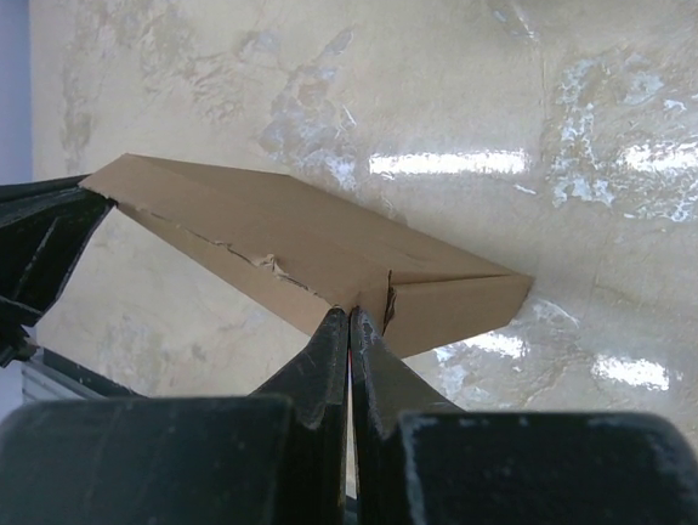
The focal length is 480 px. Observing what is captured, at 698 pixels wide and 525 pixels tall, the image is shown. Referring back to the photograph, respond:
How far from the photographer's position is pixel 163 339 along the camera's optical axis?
49.7 cm

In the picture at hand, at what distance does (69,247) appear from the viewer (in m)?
0.263

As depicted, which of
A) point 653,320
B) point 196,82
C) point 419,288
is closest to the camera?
point 419,288

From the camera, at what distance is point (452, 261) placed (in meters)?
0.224

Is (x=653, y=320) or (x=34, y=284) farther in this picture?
(x=34, y=284)

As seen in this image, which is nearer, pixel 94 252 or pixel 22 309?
pixel 22 309

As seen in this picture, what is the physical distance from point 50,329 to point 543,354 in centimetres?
68.0

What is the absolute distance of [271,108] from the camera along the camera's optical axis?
1.247ft

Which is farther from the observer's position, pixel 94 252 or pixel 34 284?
pixel 94 252

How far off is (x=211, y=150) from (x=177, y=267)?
12.3cm

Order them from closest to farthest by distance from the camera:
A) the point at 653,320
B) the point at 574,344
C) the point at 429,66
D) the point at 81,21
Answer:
the point at 653,320 < the point at 574,344 < the point at 429,66 < the point at 81,21

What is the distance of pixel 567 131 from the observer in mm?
247

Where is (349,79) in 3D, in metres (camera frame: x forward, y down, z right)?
(0.332, -0.127, 0.000)

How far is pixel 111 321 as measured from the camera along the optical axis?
0.566 m

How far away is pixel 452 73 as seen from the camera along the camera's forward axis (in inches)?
11.21

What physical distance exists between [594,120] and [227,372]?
0.350 m

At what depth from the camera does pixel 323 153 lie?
0.350m

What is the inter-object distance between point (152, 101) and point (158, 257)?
0.158m

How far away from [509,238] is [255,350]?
23.7 centimetres

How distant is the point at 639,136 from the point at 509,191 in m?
0.068

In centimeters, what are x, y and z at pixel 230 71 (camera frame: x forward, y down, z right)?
(40.8, -16.4, -10.2)

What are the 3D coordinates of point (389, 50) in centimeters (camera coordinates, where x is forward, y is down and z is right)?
(31.1, -13.9, 2.6)

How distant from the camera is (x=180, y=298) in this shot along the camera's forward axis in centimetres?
47.4
